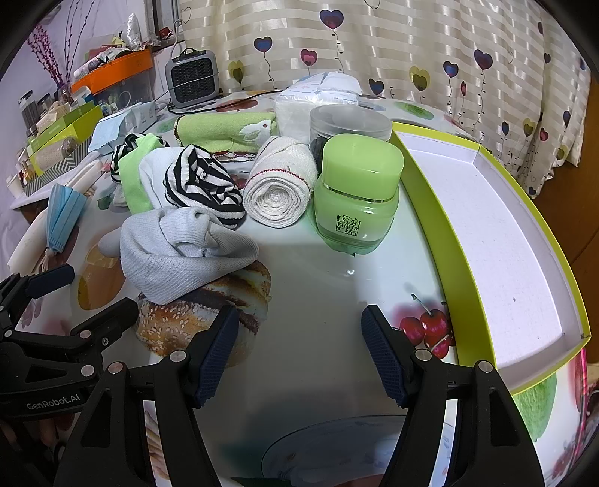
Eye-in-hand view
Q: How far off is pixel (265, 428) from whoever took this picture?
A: 3 in
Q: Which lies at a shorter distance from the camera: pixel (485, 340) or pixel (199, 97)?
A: Pixel (485, 340)
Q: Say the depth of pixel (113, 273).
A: 5 in
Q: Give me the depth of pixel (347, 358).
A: 4 in
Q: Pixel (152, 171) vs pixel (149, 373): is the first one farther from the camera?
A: Yes
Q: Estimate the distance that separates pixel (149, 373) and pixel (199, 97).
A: 22 in
